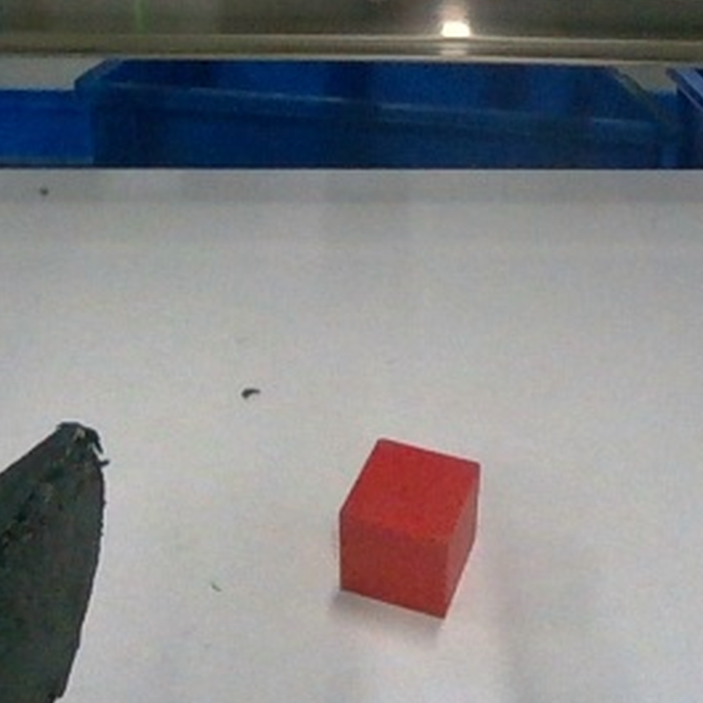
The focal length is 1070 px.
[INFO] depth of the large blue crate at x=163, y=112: 82 cm
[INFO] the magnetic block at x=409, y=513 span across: 4 cm
